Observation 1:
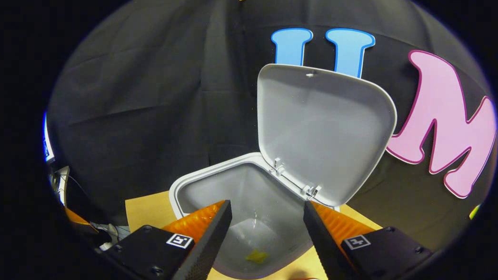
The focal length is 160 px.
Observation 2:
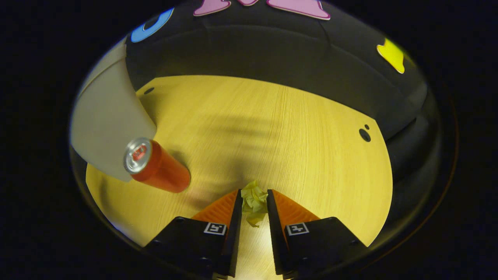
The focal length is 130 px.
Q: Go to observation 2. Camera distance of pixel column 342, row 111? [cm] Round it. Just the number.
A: 35
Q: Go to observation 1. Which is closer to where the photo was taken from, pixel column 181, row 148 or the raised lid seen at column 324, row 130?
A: raised lid seen at column 324, row 130
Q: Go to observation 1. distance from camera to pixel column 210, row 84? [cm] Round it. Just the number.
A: 67
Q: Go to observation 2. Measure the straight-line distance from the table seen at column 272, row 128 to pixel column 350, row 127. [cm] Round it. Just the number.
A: 29
